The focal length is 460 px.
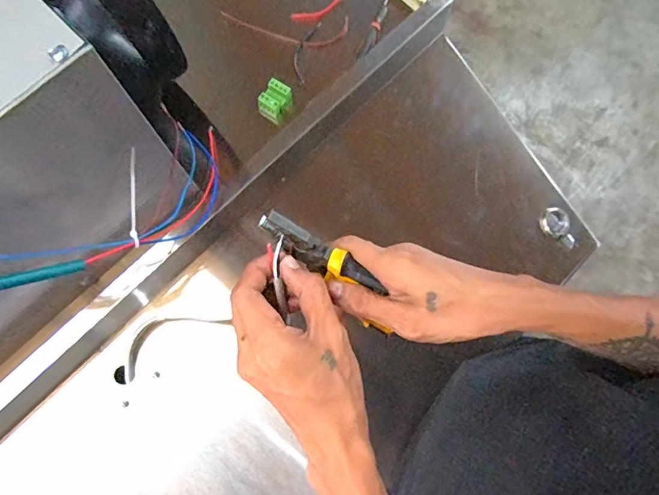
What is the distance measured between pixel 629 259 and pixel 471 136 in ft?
3.858

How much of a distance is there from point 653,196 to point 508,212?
120.7cm

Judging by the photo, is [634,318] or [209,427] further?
[209,427]

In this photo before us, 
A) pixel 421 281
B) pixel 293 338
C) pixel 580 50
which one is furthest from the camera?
pixel 580 50

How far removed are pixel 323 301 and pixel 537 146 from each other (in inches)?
55.97

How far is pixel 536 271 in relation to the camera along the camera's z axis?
0.578 metres

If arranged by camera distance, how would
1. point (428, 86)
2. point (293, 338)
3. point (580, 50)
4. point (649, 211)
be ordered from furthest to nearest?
1. point (580, 50)
2. point (649, 211)
3. point (428, 86)
4. point (293, 338)

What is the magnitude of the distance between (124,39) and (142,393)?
323 mm

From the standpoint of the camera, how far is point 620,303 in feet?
1.091

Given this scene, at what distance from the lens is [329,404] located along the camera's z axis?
29.7 centimetres

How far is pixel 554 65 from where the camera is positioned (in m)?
1.595

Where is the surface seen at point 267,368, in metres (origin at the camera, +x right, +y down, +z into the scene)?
(-0.039, 0.076, 0.291)

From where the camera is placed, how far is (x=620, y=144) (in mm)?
1516

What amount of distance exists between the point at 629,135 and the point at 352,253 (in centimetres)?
155.6

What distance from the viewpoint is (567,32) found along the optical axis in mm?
1614

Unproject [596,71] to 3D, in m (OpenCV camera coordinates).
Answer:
(0.920, -0.605, 1.591)

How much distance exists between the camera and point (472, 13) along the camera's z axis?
1.639 meters

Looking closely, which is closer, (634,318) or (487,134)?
(634,318)

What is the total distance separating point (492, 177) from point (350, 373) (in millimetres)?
351

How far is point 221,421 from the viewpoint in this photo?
0.480 meters

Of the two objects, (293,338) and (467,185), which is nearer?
(293,338)

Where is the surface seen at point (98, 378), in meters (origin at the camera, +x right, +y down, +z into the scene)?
(-0.225, 0.128, 0.452)

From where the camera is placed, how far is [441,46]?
52.8cm
